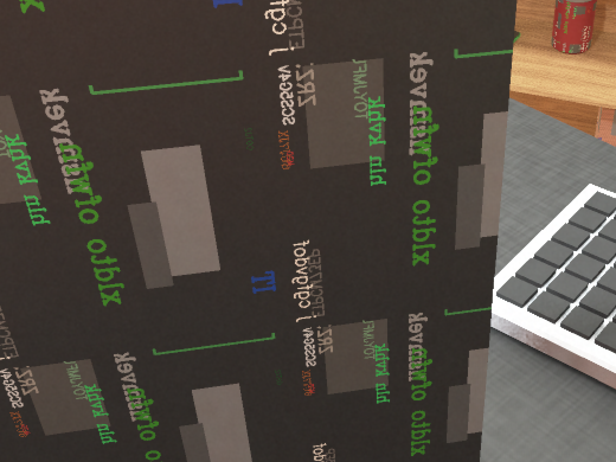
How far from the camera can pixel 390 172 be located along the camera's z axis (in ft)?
0.879

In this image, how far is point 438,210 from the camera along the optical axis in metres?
0.279

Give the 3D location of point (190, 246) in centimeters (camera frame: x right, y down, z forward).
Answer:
(-3.4, 0.5, 27.6)

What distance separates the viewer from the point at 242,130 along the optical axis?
0.254 meters

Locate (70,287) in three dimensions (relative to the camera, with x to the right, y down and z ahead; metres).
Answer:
(-0.070, 0.017, 0.281)

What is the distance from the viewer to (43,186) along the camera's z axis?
0.258 m

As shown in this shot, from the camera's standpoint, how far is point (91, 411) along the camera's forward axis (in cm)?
31.4

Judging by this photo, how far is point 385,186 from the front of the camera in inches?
10.67

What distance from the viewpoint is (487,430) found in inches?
16.80

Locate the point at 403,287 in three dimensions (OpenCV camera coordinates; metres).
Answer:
(0.031, 0.018, 0.296)

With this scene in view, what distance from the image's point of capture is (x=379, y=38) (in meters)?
0.241

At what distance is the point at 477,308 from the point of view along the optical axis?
1.005ft
